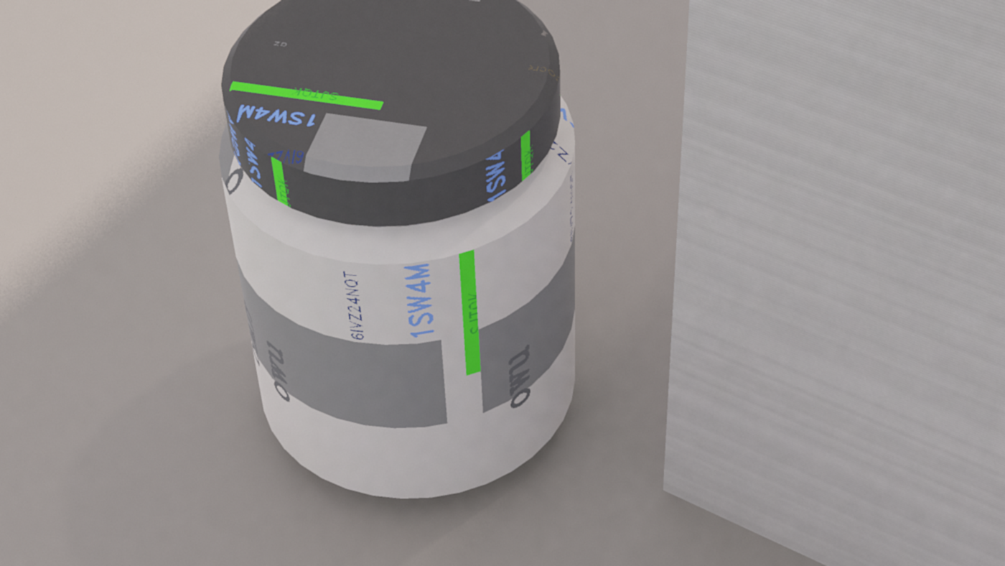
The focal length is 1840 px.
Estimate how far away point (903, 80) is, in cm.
29.4
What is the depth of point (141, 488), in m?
0.405
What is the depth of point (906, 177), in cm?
30.7
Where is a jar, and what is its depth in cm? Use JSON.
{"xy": [404, 236], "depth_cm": 34.4}
